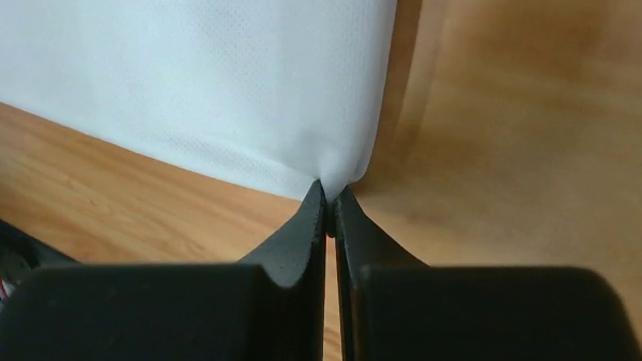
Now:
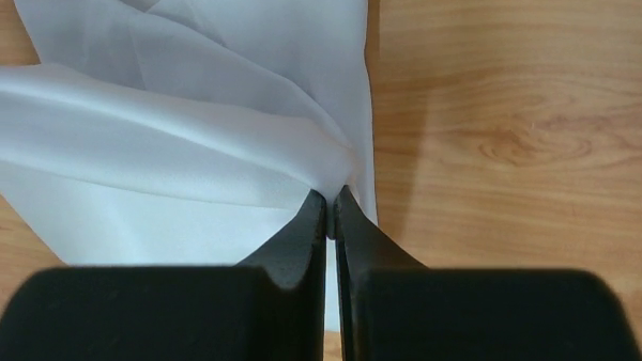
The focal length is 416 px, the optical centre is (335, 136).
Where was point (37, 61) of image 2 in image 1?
out of view
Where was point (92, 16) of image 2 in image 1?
out of view
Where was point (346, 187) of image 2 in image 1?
on the gripper
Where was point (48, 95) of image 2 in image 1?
out of view
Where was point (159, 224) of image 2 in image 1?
out of view
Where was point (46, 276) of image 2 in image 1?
on the gripper
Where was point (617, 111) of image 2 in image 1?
out of view
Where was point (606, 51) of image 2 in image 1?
out of view
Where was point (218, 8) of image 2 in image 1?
out of view
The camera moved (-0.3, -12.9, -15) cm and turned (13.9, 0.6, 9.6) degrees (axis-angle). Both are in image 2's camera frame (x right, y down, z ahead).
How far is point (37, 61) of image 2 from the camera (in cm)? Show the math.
Same point in image 1: out of view, so can't triangulate
Depth by eye ≈ 28.1 cm
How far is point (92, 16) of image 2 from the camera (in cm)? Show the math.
Same point in image 1: out of view, so can't triangulate
Depth by eye ≈ 23.3 cm
